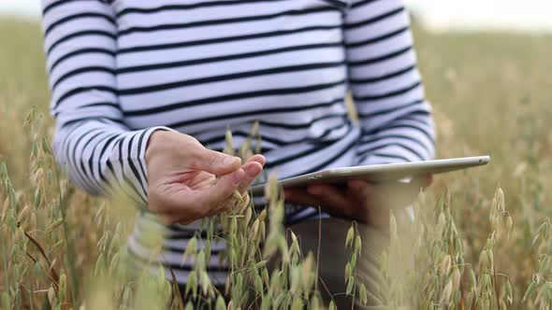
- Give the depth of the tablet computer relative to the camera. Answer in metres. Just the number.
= 0.98
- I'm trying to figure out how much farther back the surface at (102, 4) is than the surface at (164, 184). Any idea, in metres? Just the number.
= 0.27
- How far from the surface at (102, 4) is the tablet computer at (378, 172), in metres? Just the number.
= 0.46
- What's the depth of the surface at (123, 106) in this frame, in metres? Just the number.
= 1.22
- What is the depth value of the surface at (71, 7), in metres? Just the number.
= 1.22
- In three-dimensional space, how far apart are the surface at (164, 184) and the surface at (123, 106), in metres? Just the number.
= 0.27
